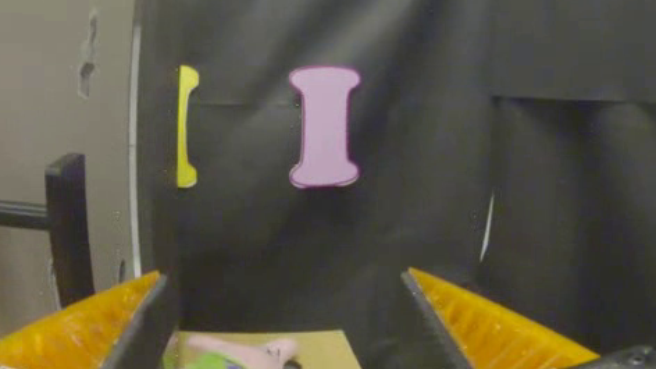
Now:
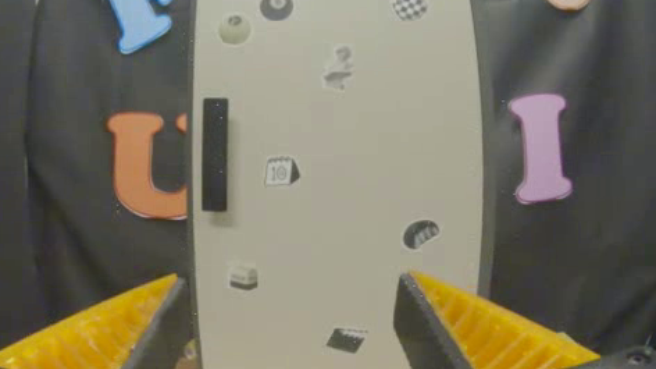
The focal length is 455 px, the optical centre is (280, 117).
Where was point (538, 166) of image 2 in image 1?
[318, 147]
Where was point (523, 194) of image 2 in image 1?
[297, 176]
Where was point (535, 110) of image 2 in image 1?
[321, 84]
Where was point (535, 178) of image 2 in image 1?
[314, 160]
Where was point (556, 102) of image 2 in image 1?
[348, 78]
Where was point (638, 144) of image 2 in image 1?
[447, 133]
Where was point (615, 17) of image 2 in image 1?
out of view
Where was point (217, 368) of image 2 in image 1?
out of view
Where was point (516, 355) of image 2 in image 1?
on the gripper
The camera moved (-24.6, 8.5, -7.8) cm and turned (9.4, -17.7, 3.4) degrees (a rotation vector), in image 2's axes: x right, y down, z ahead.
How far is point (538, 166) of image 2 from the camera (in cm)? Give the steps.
Same point in image 1: (318, 147)
Lens distortion: too large to triangulate
Depth by eye ~ 99.8 cm
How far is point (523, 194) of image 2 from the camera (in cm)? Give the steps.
Same point in image 1: (297, 176)
Lens distortion: too large to triangulate
Depth by eye ~ 100.0 cm
